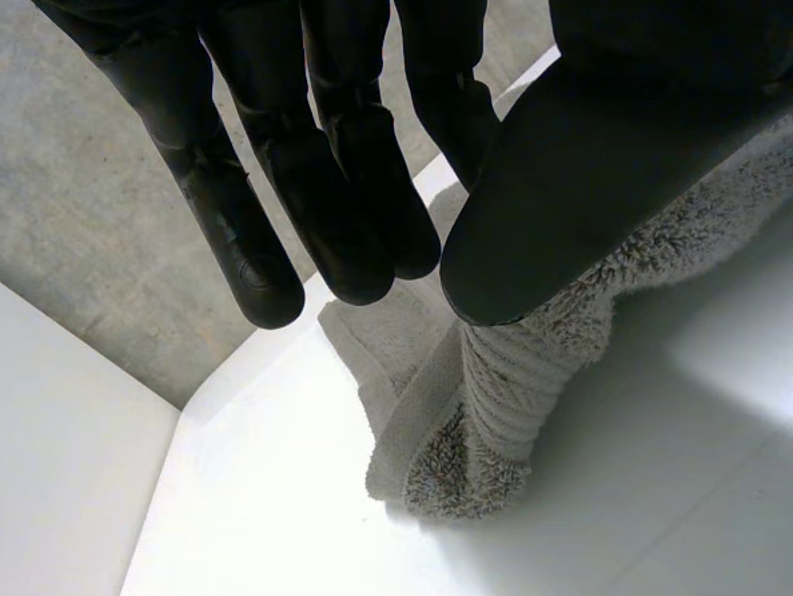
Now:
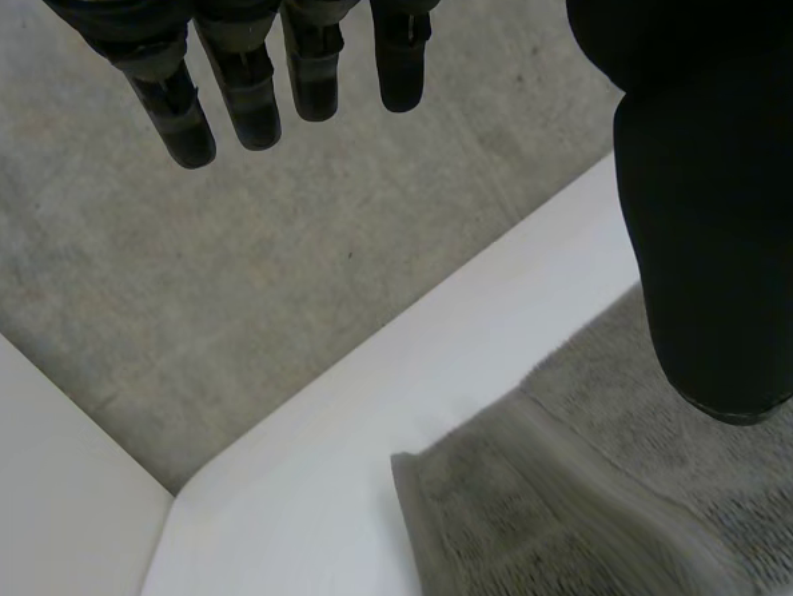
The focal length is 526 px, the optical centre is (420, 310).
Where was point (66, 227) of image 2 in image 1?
[12, 137]
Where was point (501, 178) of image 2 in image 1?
[484, 36]
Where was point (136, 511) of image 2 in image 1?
[141, 424]
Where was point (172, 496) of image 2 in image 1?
[179, 410]
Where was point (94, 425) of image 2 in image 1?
[85, 346]
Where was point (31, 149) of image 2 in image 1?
out of view
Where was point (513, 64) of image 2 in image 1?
out of view
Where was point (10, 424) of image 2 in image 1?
out of view
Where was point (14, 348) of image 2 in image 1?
out of view
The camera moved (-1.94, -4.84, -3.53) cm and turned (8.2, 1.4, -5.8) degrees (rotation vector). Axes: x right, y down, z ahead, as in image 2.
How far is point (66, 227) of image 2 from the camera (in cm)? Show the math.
In image 1: (12, 137)
Lens distortion: small
Without the rotation = (12, 137) rotated by (-8.2, -1.4, 5.8) degrees = (24, 175)
Parallax in y = 175 − 227 = -52 px
Pixels from centre = 175 − 310 = -135 px
Depth = (focal length × move down − pixels from centre × move ahead) / parallax = (526 × (-4.84) − (-135) × (-3.53)) / (-52) = (-2545.84 − 476.55) / (-52) = -3022.39 / (-52) = 58.1 cm
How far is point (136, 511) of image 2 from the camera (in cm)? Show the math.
In image 1: (141, 424)
Lens distortion: small
Without the rotation = (141, 424) rotated by (-8.2, -1.4, 5.8) degrees = (98, 476)
Parallax in x = 98 − 136 = -38 px
Pixels from centre = 98 − 420 = -322 px
Depth = (focal length × move right − pixels from centre × move ahead) / parallax = (526 × (-1.94) − (-322) × (-3.53)) / (-38) = (-1020.44 − 1136.66) / (-38) = -2157.1 / (-38) = 56.8 cm
